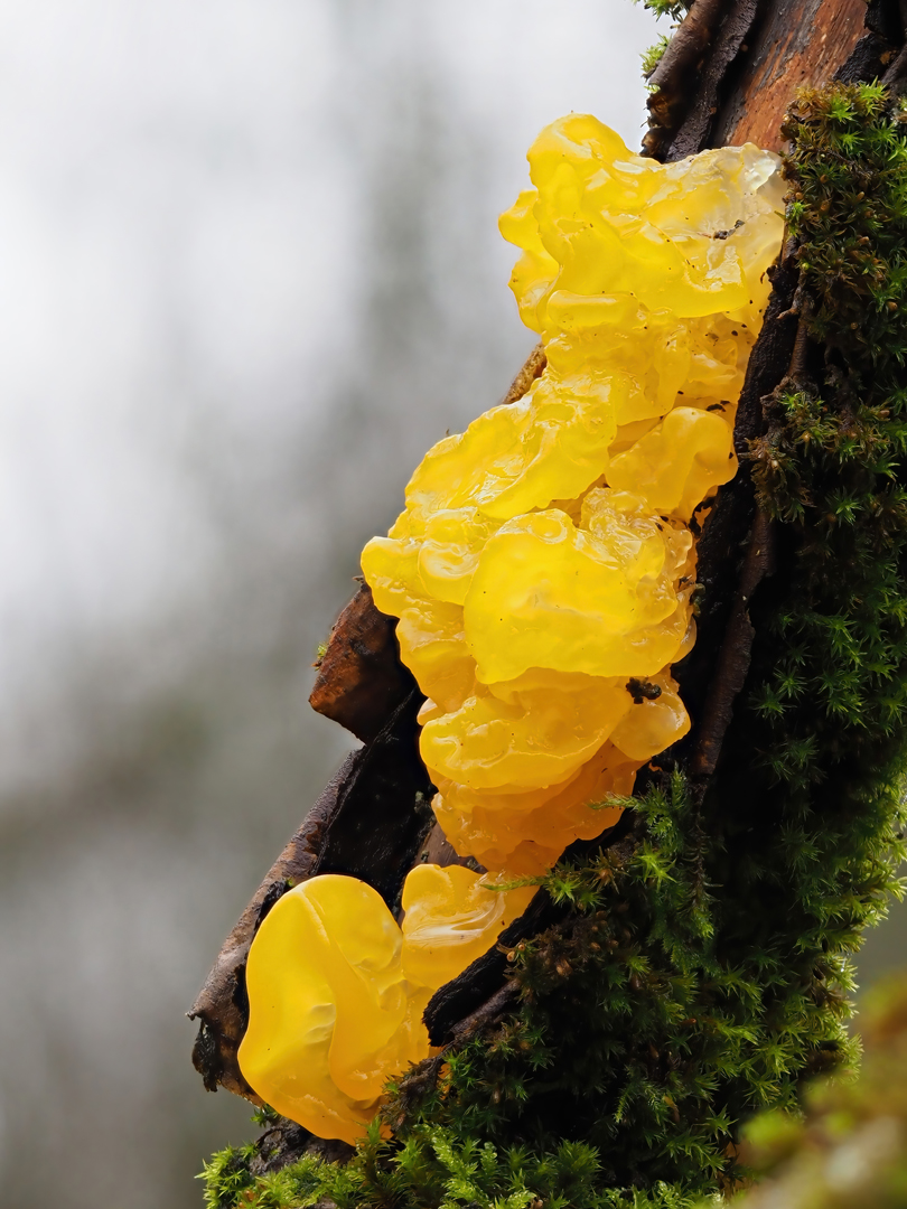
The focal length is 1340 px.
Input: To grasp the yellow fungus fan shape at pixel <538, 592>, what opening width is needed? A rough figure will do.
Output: 2 centimeters.
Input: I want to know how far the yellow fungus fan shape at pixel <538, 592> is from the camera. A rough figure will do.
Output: 8 centimeters.
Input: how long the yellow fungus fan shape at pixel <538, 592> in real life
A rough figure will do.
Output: 7 centimeters.
